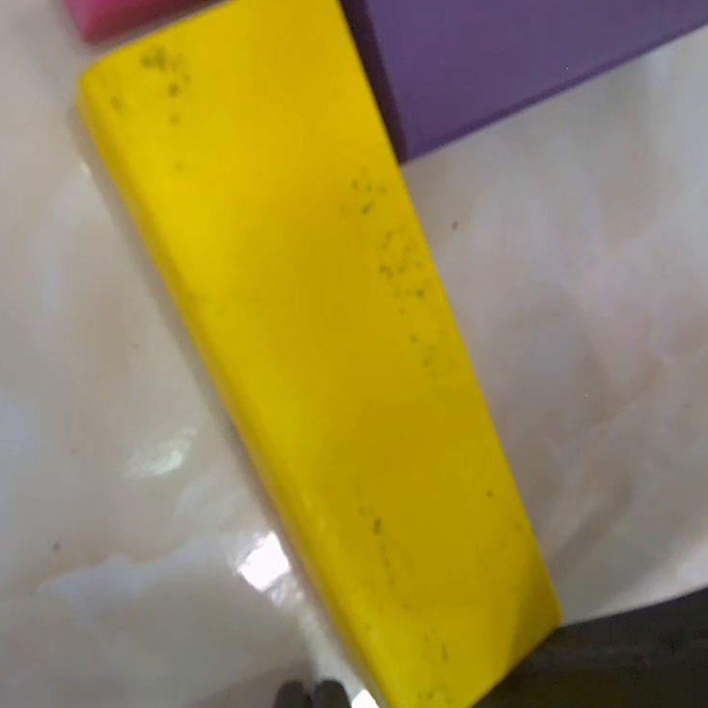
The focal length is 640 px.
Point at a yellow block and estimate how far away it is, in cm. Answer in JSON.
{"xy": [231, 114], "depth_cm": 7.0}
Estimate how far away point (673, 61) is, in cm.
11.2
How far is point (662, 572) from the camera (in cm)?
12.6
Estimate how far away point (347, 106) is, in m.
0.07
